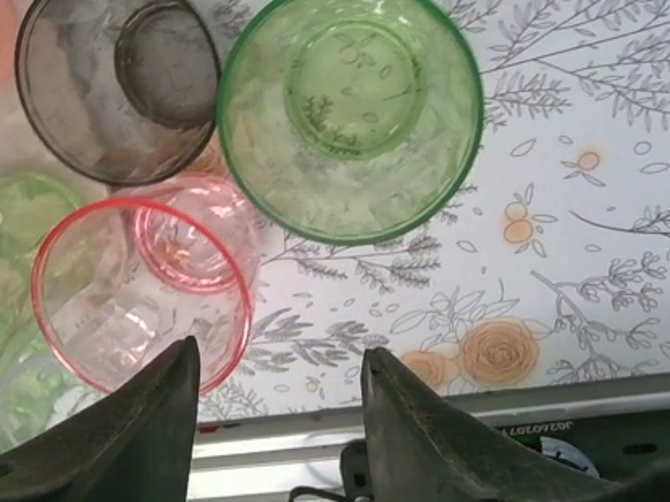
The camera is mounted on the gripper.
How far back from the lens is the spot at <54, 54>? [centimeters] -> It's about 22.5 cm away.
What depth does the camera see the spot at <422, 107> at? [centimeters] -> I'd say 27.8 cm.
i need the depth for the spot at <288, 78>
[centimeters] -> I'd say 28.0 cm.
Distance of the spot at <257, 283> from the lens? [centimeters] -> Close to 32.0 cm.
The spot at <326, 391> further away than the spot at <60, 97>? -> yes
